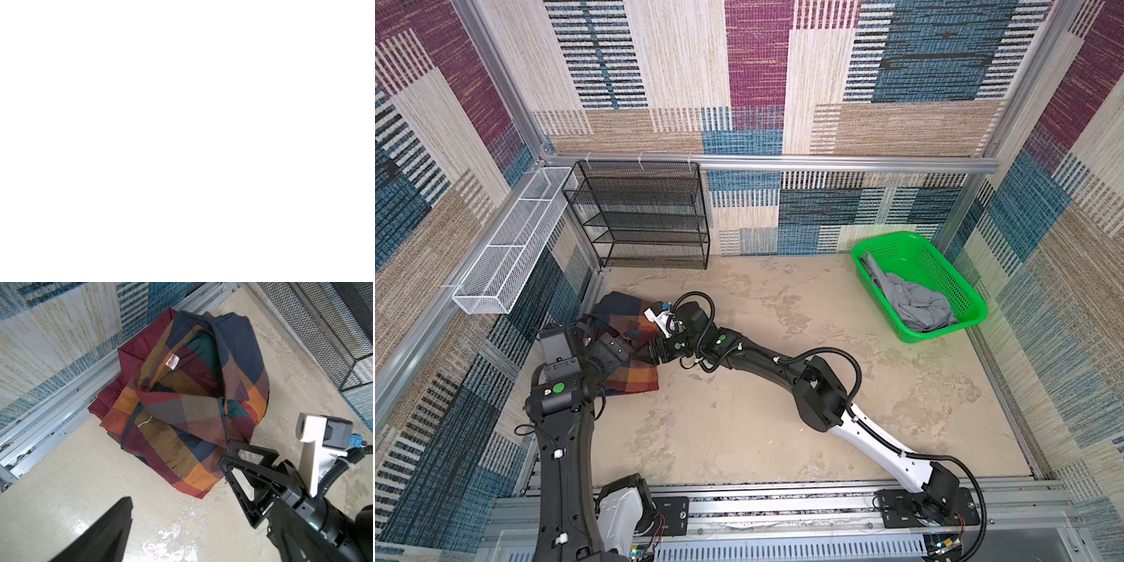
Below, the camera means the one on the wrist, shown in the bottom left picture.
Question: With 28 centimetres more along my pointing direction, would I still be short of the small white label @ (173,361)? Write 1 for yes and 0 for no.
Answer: 0

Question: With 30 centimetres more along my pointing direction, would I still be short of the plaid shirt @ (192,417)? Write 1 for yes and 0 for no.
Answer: 0

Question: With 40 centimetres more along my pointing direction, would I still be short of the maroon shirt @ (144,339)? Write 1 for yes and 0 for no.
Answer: 0

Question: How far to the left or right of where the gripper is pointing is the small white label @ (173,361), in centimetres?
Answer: Left by 3.9 centimetres.

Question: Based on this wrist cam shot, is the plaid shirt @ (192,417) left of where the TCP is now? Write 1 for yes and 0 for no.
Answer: 1

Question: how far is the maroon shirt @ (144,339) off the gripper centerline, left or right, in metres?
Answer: Left by 0.098 metres.

